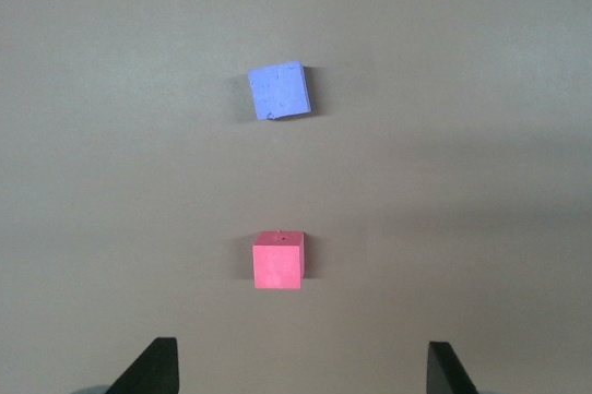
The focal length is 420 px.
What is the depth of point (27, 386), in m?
0.66
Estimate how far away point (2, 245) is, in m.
0.60
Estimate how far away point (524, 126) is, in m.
0.55
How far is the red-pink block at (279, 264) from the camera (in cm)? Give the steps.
Actual size ≈ 7.6 cm
Edge pixels: (279, 231), (279, 288)
Apparent size = 288 - 231 = 57 px
Distance from the camera = focal length × actual size / apparent size = 420 × 7.6 / 57 = 56.0 cm
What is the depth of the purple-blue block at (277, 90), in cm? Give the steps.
Actual size ≈ 6.2 cm
Edge pixels: (253, 95), (305, 85)
Apparent size = √((305 - 253)² + (95 - 85)²) = 53 px
Distance from the camera = focal length × actual size / apparent size = 420 × 6.2 / 53 = 49.1 cm
